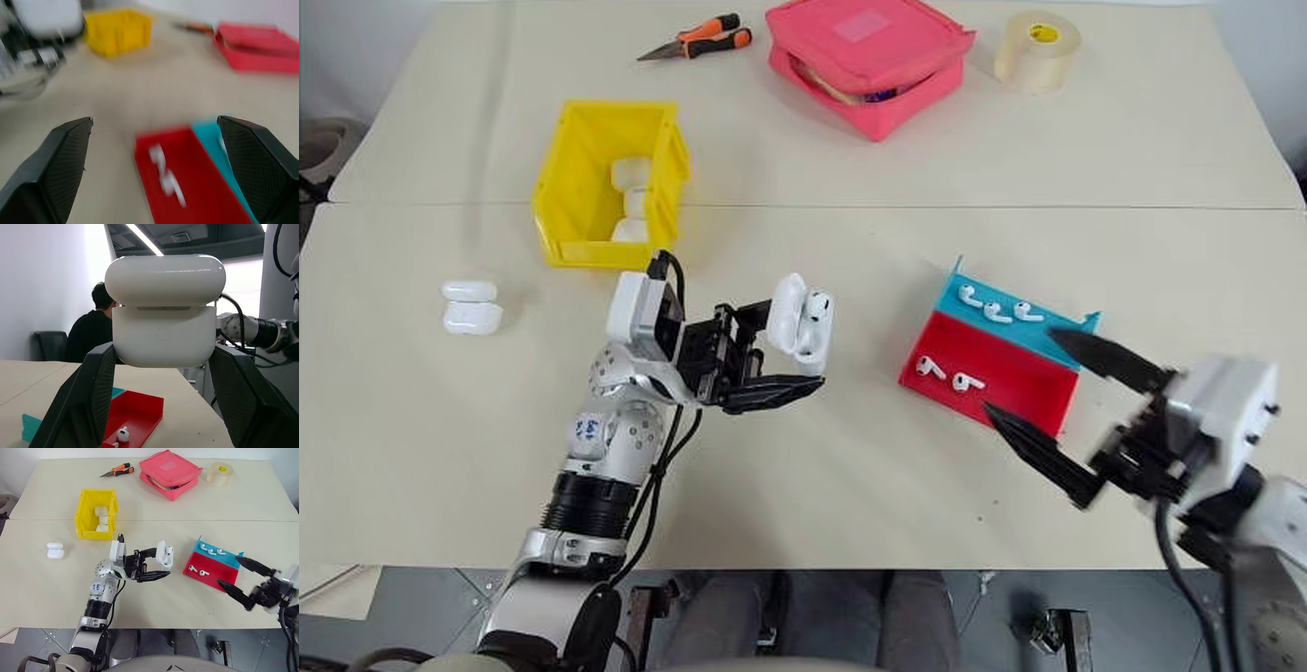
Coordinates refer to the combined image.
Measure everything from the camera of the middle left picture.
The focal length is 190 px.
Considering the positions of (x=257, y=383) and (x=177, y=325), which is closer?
(x=257, y=383)

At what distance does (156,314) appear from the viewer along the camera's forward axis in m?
0.087

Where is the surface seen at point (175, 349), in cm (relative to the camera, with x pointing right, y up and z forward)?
(1.3, -0.5, 8.7)

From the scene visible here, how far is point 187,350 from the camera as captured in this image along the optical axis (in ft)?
0.283

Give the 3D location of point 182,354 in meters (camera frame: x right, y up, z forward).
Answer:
(0.016, -0.008, 0.087)

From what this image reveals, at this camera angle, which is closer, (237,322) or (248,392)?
(248,392)

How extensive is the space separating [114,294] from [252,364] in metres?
0.062

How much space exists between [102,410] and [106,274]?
0.055 metres

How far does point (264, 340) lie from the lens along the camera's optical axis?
34.5 cm

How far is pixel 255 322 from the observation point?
1.121 ft

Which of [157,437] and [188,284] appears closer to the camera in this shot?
[188,284]

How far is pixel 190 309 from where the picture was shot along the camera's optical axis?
3.35 inches

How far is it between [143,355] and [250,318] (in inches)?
12.72

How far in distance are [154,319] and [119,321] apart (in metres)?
0.017

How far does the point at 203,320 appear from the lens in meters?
0.085

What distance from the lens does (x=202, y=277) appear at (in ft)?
0.233

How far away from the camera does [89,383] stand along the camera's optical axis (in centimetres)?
6.4
